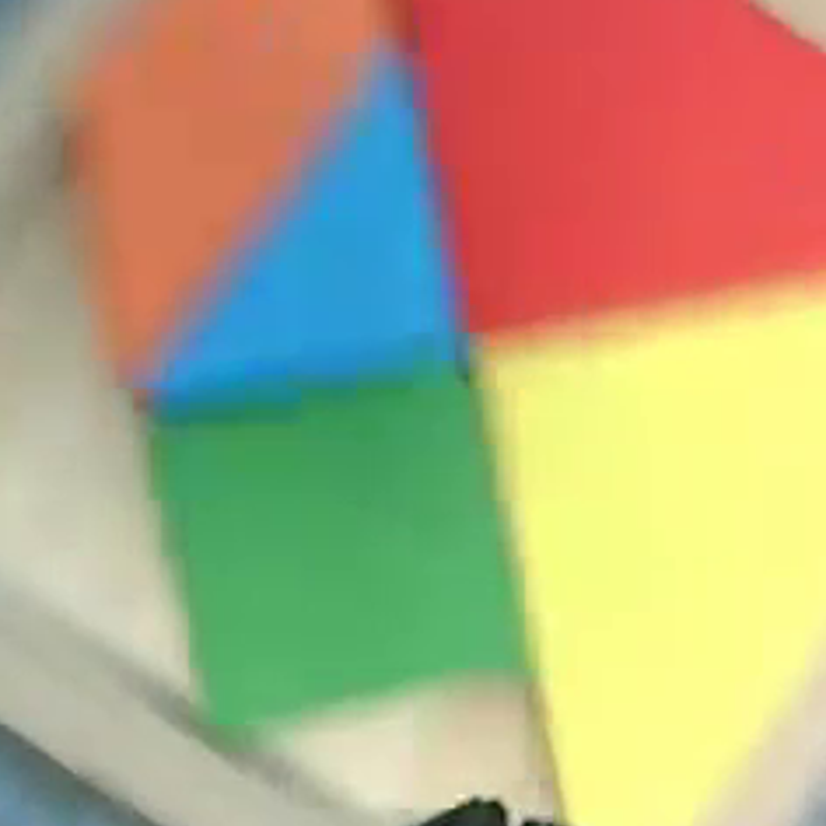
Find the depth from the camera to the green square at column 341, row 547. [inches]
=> Looks like 6.7 in.
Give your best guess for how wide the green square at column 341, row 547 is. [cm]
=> The green square at column 341, row 547: about 3.5 cm.
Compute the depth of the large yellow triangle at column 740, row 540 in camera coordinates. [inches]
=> The depth is 6.8 in.
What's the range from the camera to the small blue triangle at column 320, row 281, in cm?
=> Looks like 16.9 cm.
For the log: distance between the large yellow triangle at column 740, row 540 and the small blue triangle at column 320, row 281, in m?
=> Estimated: 0.053 m.
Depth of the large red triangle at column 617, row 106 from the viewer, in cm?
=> It's 17.0 cm away.
